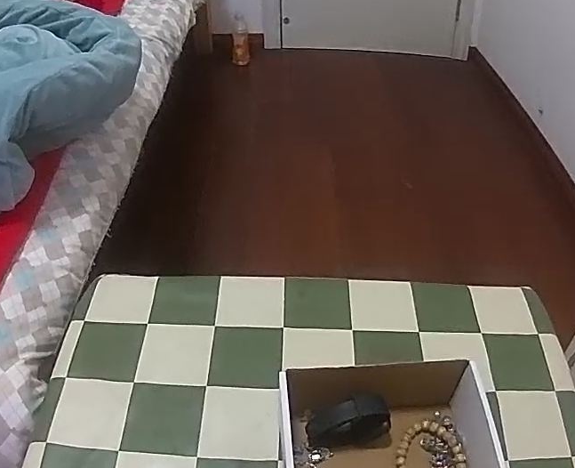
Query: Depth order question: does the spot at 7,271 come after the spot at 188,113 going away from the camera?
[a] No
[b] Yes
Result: a
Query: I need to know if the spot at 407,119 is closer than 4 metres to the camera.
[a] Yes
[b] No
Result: a
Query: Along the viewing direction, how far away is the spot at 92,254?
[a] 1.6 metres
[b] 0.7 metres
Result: b
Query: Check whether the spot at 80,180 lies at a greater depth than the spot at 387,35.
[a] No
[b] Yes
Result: a
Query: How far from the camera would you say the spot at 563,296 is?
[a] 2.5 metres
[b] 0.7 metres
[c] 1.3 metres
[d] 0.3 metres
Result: c
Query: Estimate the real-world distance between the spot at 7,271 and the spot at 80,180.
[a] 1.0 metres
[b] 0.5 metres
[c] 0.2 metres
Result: c
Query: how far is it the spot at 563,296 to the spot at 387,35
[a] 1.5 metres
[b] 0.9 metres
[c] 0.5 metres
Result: a
